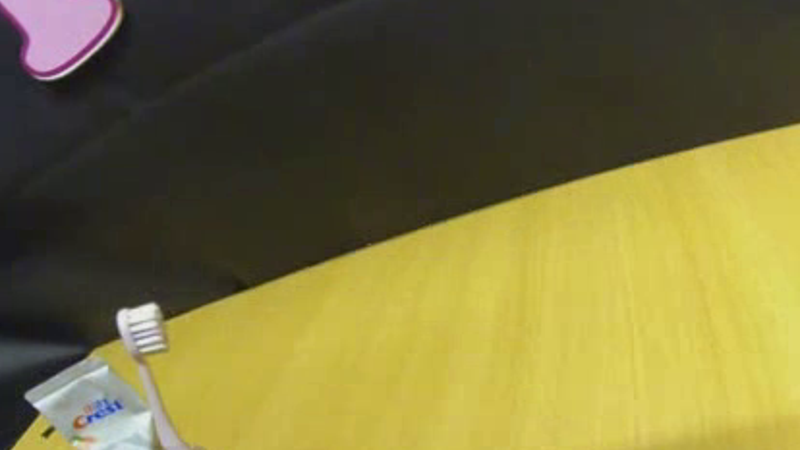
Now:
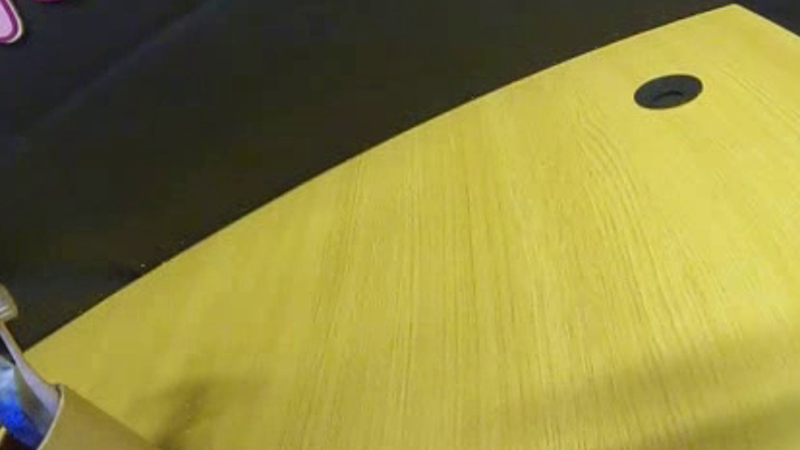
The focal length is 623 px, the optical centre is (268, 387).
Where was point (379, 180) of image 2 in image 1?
[571, 224]
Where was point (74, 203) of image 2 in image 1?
[194, 191]
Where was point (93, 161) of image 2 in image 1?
[229, 144]
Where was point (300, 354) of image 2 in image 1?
[468, 427]
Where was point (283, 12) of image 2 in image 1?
[496, 5]
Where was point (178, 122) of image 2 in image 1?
[342, 114]
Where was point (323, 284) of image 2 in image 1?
[502, 340]
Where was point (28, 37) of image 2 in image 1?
out of view
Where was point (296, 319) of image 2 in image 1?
[462, 379]
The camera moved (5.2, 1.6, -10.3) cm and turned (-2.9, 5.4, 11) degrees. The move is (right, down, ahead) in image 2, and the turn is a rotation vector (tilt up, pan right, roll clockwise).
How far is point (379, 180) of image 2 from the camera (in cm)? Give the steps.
In image 1: (571, 224)
Lens distortion: too large to triangulate
Depth by eye ≈ 50.9 cm
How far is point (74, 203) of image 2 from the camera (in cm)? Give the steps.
In image 1: (194, 191)
Lens distortion: too large to triangulate
Depth by eye ≈ 63.1 cm
